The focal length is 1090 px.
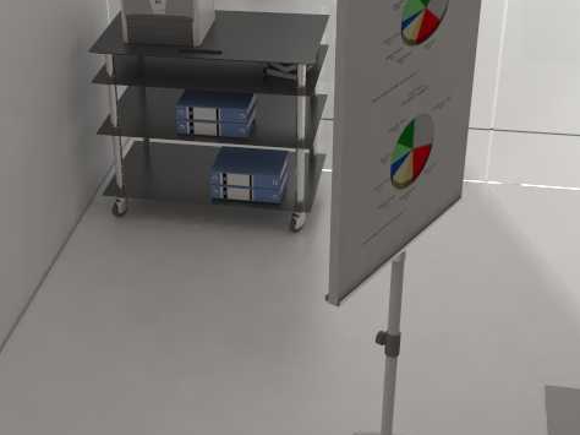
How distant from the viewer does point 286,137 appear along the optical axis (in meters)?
4.84

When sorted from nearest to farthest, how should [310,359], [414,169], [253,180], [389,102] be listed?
[389,102] < [414,169] < [310,359] < [253,180]

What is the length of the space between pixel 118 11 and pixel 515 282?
226 centimetres

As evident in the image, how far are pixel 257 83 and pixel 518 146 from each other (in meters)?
1.38

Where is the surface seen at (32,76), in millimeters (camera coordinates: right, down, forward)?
(-1052, -576, 4365)

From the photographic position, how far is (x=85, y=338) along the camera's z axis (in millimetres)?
4321

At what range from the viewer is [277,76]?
4780 millimetres

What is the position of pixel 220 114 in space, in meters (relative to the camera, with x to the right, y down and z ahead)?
(-0.31, -0.45, 4.78)

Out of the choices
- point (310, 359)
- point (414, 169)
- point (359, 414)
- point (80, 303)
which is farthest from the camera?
point (80, 303)

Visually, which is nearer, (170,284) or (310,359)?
(310,359)

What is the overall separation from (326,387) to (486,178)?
71.0 inches

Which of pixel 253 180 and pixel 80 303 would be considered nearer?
pixel 80 303

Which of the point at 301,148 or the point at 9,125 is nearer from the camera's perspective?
the point at 9,125

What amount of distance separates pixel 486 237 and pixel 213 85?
1413mm

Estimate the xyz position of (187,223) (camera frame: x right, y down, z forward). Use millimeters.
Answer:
(-481, 29, 5082)

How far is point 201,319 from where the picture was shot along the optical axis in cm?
444

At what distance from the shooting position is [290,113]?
5.05 metres

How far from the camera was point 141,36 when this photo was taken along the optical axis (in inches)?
186

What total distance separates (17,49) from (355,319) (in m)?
1.73

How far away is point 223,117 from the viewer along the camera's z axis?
4790 millimetres

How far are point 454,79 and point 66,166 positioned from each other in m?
2.42

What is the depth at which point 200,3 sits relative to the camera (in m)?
4.64

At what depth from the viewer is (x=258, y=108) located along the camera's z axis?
510 cm
